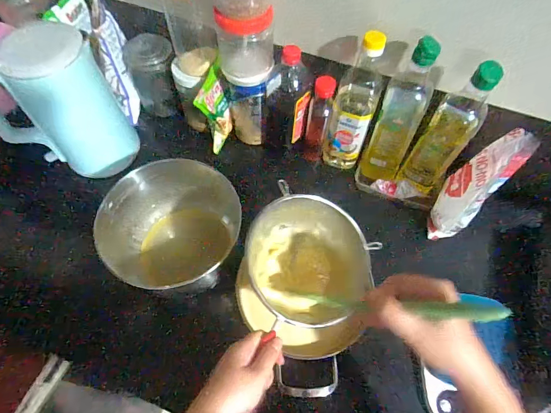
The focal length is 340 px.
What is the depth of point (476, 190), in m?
0.55
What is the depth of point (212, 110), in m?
0.68
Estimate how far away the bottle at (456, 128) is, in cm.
56.6
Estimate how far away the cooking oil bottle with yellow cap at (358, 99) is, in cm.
62.6
